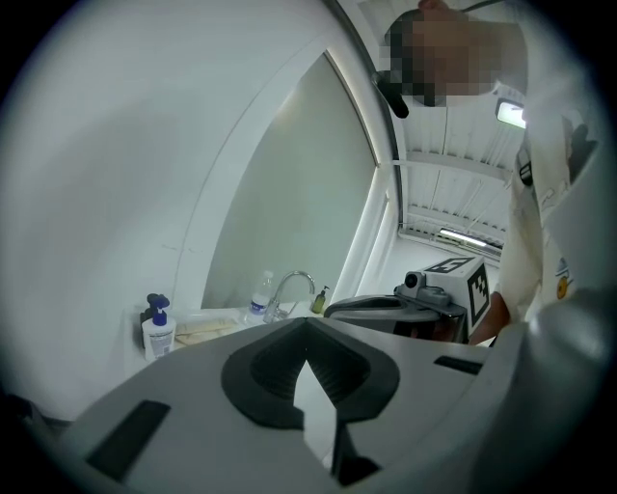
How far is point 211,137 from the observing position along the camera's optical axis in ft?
0.97

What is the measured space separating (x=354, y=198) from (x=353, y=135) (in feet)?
1.93

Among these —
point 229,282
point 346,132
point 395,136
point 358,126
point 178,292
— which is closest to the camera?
point 178,292

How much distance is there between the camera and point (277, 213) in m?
0.73

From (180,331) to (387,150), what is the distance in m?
2.14

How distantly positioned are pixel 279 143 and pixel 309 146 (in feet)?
0.76

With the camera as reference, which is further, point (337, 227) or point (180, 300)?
point (337, 227)

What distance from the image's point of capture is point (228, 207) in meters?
0.40

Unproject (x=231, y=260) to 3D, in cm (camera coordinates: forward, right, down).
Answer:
(61.3, -33.9, 6.1)

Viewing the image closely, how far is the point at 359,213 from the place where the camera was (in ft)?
5.24

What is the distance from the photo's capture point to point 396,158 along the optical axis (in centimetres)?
159.1

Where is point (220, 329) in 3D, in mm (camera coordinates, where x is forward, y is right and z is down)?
(384, -273, 262)

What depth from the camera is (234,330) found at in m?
0.41

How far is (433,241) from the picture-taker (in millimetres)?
2828

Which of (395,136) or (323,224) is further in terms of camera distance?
(395,136)

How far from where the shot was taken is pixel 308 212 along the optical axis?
91.3 centimetres

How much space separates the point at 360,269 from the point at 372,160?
4.365 feet

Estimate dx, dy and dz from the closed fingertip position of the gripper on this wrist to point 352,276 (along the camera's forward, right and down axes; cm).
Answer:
(150.7, 51.4, 29.1)

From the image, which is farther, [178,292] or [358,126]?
[358,126]

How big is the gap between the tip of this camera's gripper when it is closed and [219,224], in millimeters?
402

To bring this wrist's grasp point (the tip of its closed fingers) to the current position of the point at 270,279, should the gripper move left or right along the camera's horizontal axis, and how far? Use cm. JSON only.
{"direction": "left", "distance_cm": 13.4}

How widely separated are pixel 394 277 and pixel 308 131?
11.067 ft

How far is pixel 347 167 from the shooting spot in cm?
112.9

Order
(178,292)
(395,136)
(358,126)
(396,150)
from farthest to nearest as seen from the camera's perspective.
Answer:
(396,150) → (395,136) → (358,126) → (178,292)

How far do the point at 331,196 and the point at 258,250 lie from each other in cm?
68.2

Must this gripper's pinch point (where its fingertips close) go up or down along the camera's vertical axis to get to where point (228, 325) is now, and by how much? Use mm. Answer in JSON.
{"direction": "down", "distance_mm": 204}

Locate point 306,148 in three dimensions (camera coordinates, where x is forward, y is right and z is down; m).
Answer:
(0.736, -0.005, -0.561)
